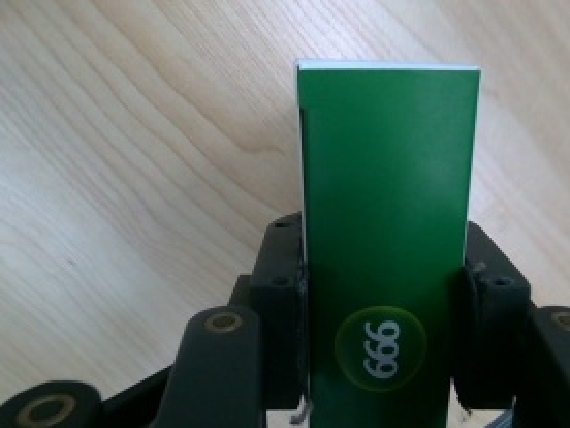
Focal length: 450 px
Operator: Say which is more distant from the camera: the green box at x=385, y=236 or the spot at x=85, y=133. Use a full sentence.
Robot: Between the spot at x=85, y=133 and the green box at x=385, y=236, the one that lies farther from the camera is the spot at x=85, y=133.
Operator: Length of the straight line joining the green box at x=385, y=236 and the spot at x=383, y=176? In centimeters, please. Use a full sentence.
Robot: Measured in 3D, the distance from the green box at x=385, y=236 to the spot at x=383, y=176 is 1.1 cm.
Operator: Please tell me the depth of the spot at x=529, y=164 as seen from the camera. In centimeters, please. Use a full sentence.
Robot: The scene depth at the spot at x=529, y=164 is 21.5 cm.
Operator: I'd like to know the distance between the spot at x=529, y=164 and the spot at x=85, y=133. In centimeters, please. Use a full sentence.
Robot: A string stretched from the spot at x=529, y=164 to the spot at x=85, y=133 would measure 21.2 cm.
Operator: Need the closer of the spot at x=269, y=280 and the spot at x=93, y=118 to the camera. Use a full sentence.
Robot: Between the spot at x=93, y=118 and the spot at x=269, y=280, the nearer to the camera turns out to be the spot at x=269, y=280.
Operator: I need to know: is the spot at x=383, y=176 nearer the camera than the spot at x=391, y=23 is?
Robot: yes
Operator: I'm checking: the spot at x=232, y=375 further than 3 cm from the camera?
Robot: yes
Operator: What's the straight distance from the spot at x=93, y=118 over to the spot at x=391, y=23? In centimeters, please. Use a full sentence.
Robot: Measured in 3D, the distance from the spot at x=93, y=118 to the spot at x=391, y=23 is 14.0 cm.
